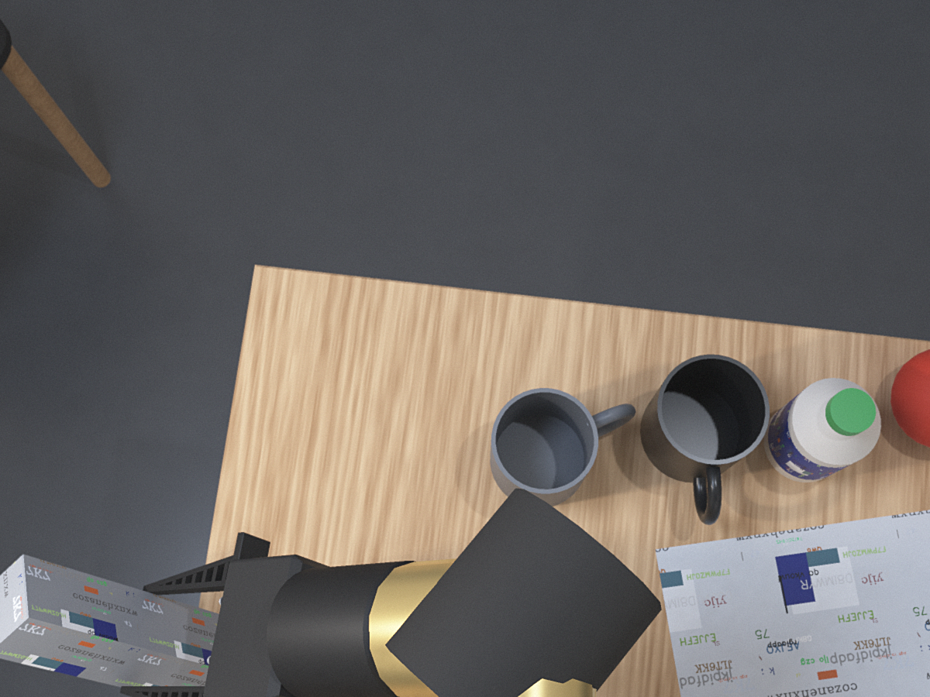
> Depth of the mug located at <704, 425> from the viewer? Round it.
~39 inches
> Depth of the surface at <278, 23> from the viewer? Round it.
~79 inches
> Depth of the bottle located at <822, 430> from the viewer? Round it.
~34 inches
